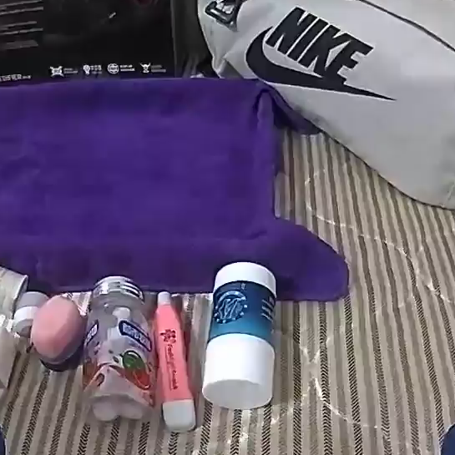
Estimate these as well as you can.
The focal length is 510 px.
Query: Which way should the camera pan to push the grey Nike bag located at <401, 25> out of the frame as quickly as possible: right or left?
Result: Left
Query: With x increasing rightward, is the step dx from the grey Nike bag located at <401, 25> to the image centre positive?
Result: No
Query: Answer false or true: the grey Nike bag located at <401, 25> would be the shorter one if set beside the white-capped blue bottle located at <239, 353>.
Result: False
